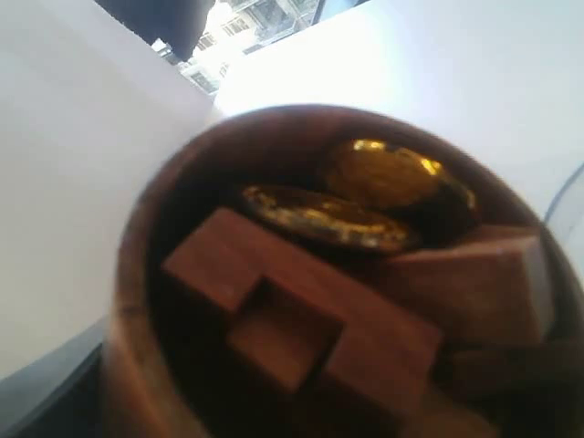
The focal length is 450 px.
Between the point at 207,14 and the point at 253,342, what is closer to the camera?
the point at 253,342

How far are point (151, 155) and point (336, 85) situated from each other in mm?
250

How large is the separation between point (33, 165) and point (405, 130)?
1.504 ft

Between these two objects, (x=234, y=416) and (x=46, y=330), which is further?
(x=46, y=330)

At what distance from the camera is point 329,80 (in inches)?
20.12

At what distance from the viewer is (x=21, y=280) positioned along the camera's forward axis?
443mm

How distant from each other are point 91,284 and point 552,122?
1.519 ft

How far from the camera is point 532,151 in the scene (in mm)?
308

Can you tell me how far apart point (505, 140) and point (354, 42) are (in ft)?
0.826

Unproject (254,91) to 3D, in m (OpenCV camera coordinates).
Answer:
(-0.051, -0.147, 0.617)

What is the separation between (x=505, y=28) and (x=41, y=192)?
0.467m

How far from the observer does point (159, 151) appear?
0.584 m

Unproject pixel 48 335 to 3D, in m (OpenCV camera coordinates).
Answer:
(-0.244, 0.137, 0.457)

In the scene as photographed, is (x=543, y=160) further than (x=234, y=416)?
Yes

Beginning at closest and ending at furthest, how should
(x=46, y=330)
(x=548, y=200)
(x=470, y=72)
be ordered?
(x=548, y=200) < (x=470, y=72) < (x=46, y=330)

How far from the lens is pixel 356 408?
0.207ft

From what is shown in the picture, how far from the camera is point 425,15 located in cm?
46.3

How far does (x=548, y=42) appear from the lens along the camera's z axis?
0.346 m

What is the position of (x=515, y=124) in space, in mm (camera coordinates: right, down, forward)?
(162, -54, 327)

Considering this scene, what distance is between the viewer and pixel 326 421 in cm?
6.2

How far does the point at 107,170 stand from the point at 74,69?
11.6cm

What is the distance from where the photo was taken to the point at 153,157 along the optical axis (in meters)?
0.575

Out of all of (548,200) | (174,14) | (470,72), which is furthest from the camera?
(174,14)
